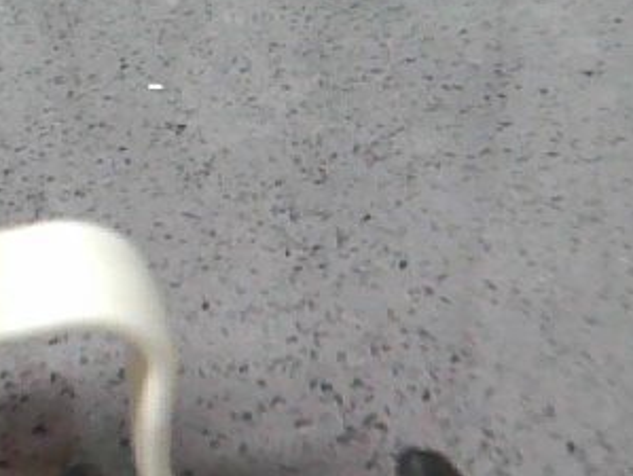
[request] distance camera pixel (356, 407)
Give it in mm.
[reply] 214 mm.
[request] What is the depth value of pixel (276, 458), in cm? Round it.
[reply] The camera is 20 cm from pixel (276, 458).
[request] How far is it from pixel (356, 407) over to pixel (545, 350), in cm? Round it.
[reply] 4 cm or so.
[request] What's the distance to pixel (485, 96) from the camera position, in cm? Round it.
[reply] 30 cm from the camera.
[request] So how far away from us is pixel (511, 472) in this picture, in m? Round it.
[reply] The camera is 0.20 m from pixel (511, 472).
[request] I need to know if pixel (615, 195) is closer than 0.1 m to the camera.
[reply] no
